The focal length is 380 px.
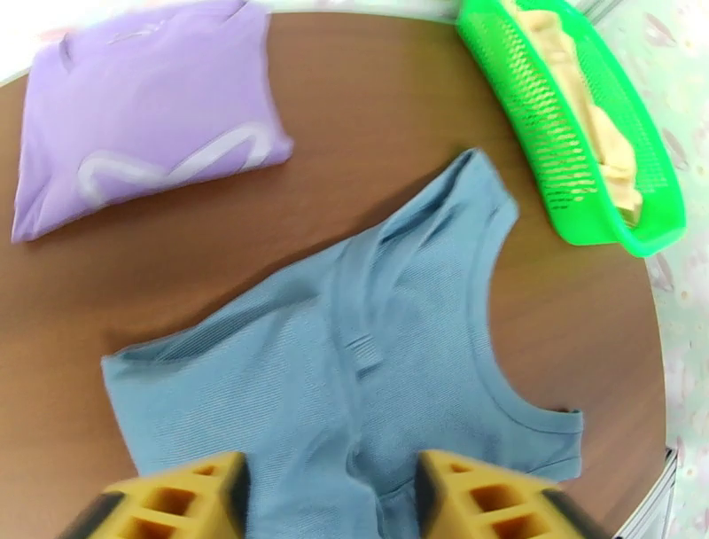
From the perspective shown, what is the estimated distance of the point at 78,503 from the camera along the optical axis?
0.168 meters

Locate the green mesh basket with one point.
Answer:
(533, 115)

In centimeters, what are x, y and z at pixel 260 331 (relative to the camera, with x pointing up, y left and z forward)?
(-3.2, 4.8, 22.5)

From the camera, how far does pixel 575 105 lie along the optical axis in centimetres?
29.8

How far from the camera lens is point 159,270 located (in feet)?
0.725

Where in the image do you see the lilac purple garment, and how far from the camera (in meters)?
(142, 115), 0.200 meters

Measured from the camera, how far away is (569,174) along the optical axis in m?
0.262

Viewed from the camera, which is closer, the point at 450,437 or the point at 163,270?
the point at 163,270

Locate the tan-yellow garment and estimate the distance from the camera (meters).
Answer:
(589,115), 0.299 meters

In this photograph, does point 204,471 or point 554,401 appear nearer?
point 204,471

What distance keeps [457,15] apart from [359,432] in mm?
473

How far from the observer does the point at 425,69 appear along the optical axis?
321 mm

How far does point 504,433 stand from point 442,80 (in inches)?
13.07

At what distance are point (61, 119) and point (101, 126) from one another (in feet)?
0.153

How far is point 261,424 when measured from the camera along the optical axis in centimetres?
21.5

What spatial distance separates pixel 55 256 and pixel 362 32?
13.39 inches

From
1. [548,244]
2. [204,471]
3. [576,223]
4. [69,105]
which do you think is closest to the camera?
[204,471]

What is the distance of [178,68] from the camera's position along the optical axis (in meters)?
0.214

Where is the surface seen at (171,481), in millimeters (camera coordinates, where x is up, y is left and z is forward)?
(-45, 37, 67)

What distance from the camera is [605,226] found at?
0.792 ft
